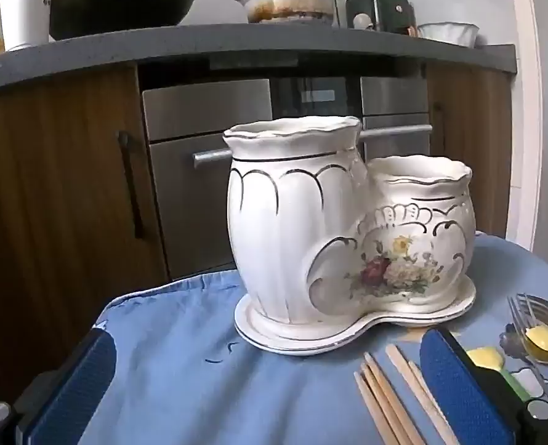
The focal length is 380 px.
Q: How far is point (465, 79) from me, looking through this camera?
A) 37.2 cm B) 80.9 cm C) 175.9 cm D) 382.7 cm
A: B
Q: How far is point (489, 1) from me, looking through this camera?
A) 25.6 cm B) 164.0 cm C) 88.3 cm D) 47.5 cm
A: C
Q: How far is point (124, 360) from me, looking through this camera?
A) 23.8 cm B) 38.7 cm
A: A
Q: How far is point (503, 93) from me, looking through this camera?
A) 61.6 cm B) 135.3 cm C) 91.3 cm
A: C
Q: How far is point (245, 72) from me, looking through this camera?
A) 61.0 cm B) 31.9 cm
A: A
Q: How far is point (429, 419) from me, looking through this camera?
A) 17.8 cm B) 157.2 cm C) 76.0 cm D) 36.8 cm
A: A
